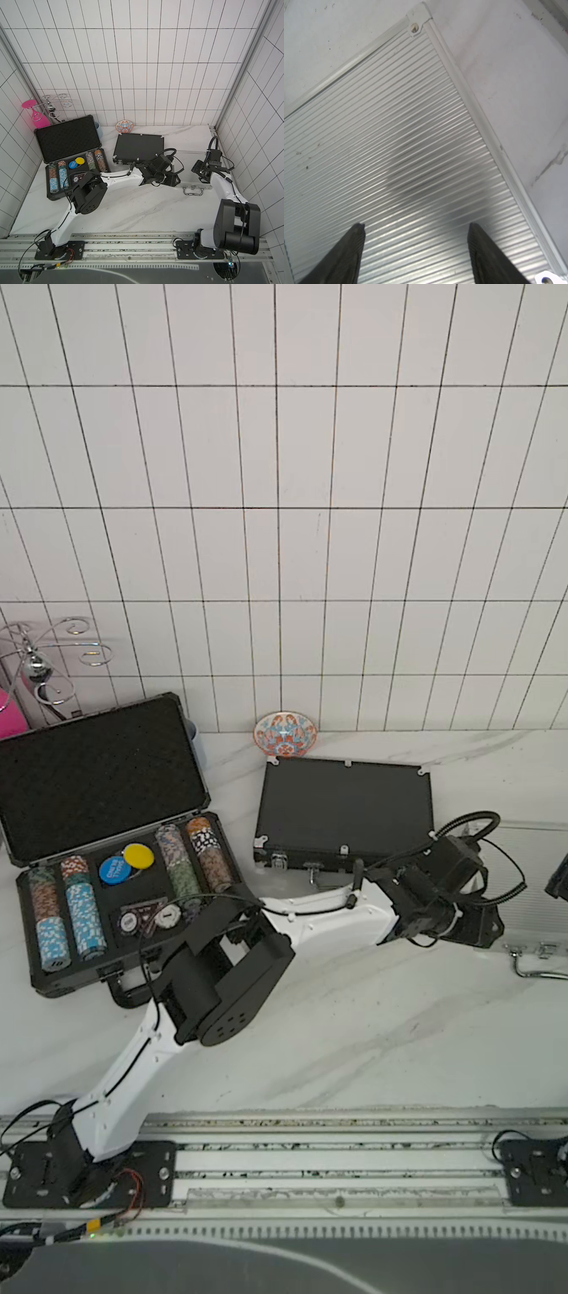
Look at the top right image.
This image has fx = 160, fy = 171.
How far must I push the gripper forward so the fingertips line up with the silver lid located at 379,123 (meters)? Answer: 0.063
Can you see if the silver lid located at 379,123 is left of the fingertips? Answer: Yes.
